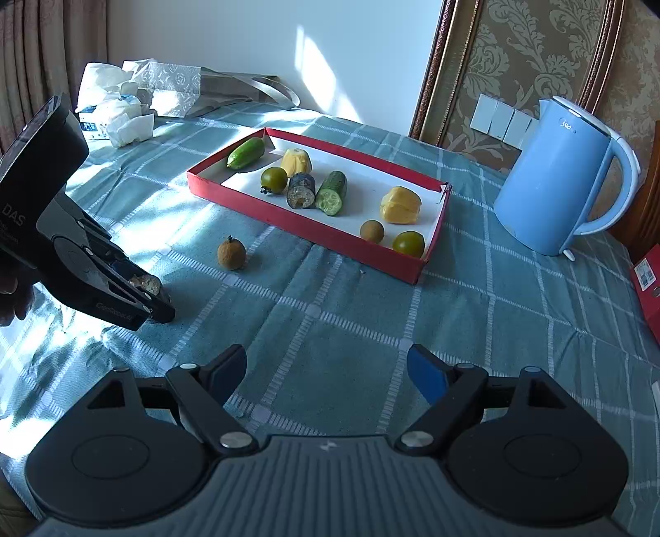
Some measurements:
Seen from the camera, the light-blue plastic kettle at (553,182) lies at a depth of 34.1cm.
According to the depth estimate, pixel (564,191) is 33.4cm from the camera.
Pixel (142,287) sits 23.4cm from the camera.
